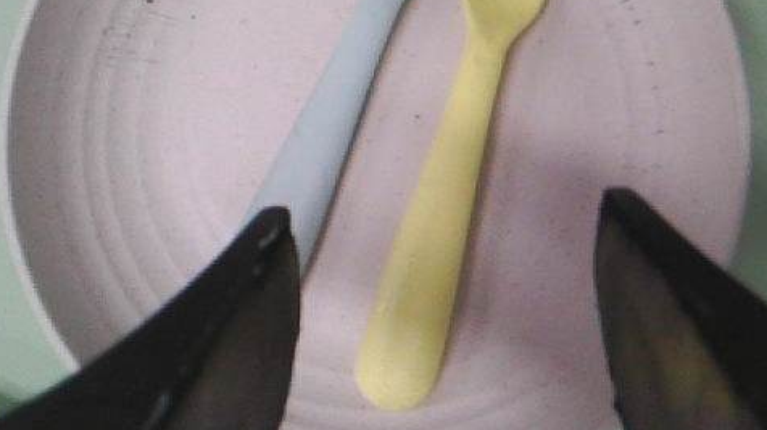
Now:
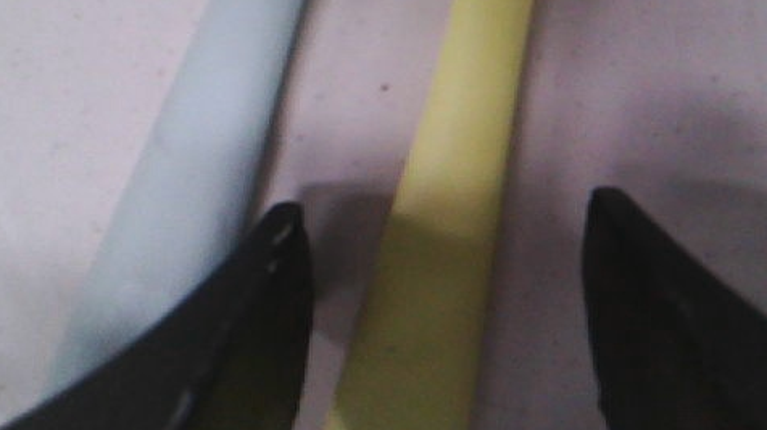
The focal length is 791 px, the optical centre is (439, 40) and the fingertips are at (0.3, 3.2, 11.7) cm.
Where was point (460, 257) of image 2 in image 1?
[456, 207]
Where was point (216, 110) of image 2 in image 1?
[327, 119]
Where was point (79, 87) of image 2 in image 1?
[253, 105]
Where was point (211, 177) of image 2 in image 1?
[322, 155]
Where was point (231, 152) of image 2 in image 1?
[334, 143]
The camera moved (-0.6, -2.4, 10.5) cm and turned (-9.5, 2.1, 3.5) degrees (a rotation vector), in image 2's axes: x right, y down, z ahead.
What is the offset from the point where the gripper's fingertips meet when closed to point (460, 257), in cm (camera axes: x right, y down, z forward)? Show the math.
In image 1: (456, 207)
Lens distortion: small
With the camera's turn undone = (456, 207) rotated by (9.5, -2.1, -3.5) degrees = (433, 73)
Disparity in y = 73 - 257 = -184 px
Pixels from centre = 73 - 40 = 33 px
Depth = (focal length · move down - pixels from centre · move ahead) / disparity = (791 · (-2.4) - 33 · 10.5) / (-184) = (-1898.4 - 346.5) / (-184) = -2244.9 / (-184) = 12.2 cm
Right of the camera = (x - centre x) · depth / focal length = (460 - 439) · 12.2 / 791 = 0.3 cm
Down from the camera = (y - centre y) · depth / focal length = (257 - 40) · 12.2 / 791 = 3.3 cm
Offset = (right, down, depth) - fingertips = (0.3, 3.3, 12.2) - (0.3, 3.2, 11.7) = (0.0, 0.1, 0.5) cm
If I closed now, would that point be between the fingertips? yes
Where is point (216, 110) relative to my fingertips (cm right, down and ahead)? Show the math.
In image 1: (327, 119)
Lens distortion: small
With the camera's turn undone = (327, 119) rotated by (9.5, -2.1, -3.5) degrees = (299, -5)
Disparity in y = -5 - 110 = -115 px
Pixels from centre = -5 - 40 = -45 px
Depth = (focal length · move down - pixels from centre · move ahead) / disparity = (791 · (-2.4) - (-45) · 10.5) / (-115) = (-1898.4 - (-472.5)) / (-115) = -1425.9 / (-115) = 12.4 cm
Right of the camera = (x - centre x) · depth / focal length = (216 - 439) · 12.4 / 791 = -3.5 cm
Down from the camera = (y - centre y) · depth / focal length = (110 - 40) · 12.4 / 791 = 1.1 cm
Offset = (right, down, depth) - fingertips = (-3.5, 1.1, 12.4) - (0.3, 3.2, 11.7) = (-3.8, -2.1, 0.7) cm
If I closed now, would that point be between the fingertips? no
